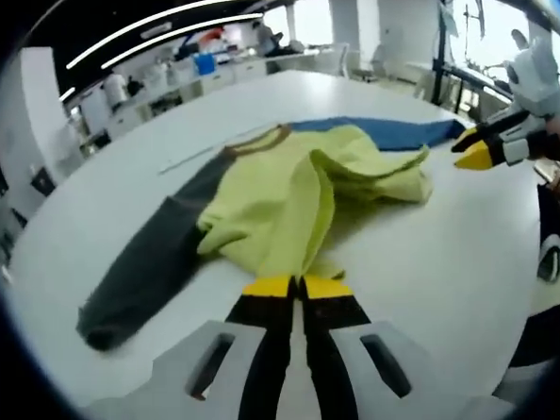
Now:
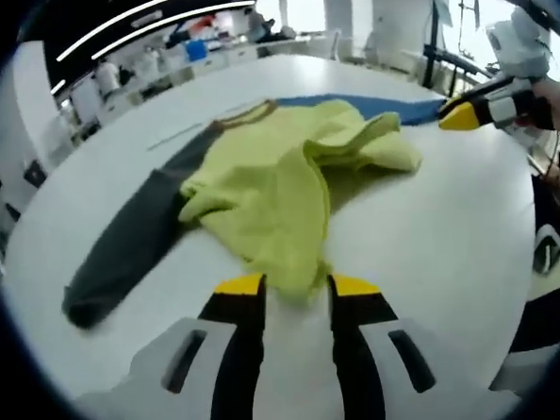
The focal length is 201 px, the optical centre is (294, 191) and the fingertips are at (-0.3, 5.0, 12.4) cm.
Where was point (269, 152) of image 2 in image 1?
[282, 183]
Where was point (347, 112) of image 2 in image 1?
[359, 140]
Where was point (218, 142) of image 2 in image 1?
[231, 170]
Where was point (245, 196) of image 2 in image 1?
[261, 227]
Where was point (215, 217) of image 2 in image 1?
[234, 247]
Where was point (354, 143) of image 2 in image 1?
[369, 178]
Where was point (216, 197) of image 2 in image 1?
[232, 230]
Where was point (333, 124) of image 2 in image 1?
[345, 153]
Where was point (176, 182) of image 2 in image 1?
[191, 213]
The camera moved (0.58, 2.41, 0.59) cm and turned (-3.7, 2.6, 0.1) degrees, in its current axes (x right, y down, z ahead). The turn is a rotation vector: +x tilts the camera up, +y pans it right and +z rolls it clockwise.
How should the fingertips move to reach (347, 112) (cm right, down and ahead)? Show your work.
In image 1: (359, 140)
Lens distortion: too large to triangulate
Depth by eye ≈ 29.7 cm
Right of the camera ≈ 8.5 cm
Down from the camera ≈ -12.6 cm
From the fingertips = (right, down, depth) − fingertips = (8.5, -12.6, 29.7) − (-0.3, 5.0, 12.4) = (8.8, -17.6, 17.3) cm
Would closing now pinch that exact spot? no
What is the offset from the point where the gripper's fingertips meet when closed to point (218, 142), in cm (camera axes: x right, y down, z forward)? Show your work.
In image 1: (231, 170)
Lens distortion: too large to triangulate
Depth by eye ≈ 28.8 cm
Right of the camera ≈ -11.8 cm
Down from the camera ≈ -7.6 cm
From the fingertips = (right, down, depth) − fingertips = (-11.8, -7.6, 28.8) − (-0.3, 5.0, 12.4) = (-11.5, -12.6, 16.4) cm
Would closing now pinch that exact spot? no
